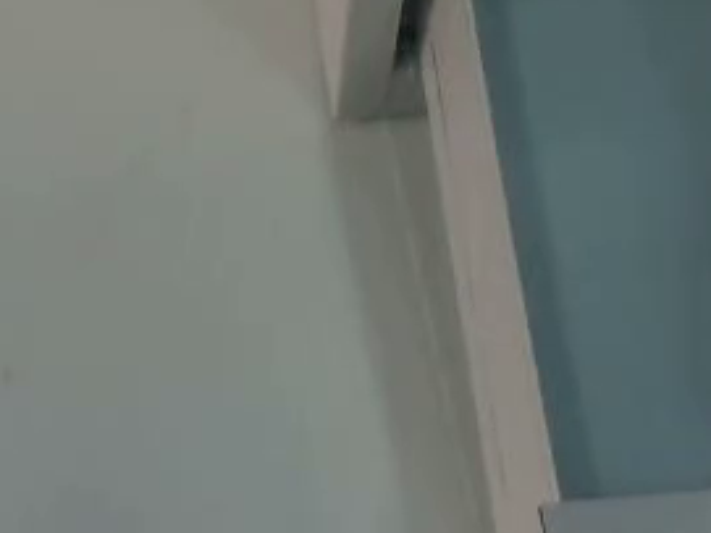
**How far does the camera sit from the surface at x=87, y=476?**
around 42.0 centimeters

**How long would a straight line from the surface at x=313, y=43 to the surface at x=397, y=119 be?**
around 3.8 centimeters

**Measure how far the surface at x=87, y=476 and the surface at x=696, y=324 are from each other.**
around 17.1 centimeters

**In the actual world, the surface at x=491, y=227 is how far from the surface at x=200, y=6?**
around 14.9 centimeters

